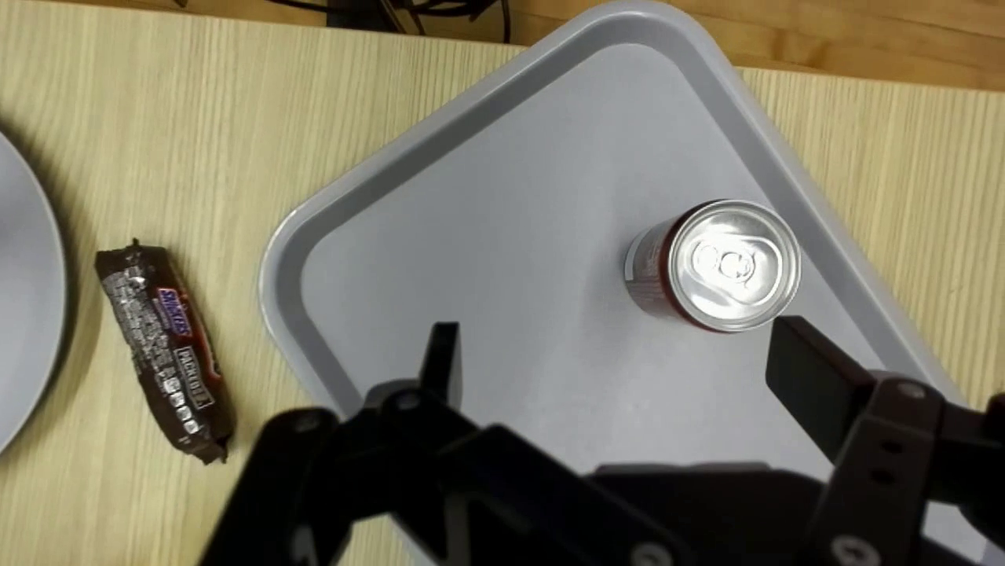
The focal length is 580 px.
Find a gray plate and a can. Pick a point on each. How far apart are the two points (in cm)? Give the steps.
Gray plate: pixel (473, 230), depth ≈ 34.7 cm
Can: pixel (713, 264), depth ≈ 23.7 cm
Gap in the image plane ≈ 10.8 cm
Depth gap = 34.7 - 23.7 = 11.0 cm
Distance = sqrt(gap in the image plane^2 + depth gap^2) = sqrt(10.8^2 + 11.0^2) = 15.4 cm
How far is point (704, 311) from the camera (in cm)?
23.5
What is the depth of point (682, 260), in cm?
23.8
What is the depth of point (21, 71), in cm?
34.9
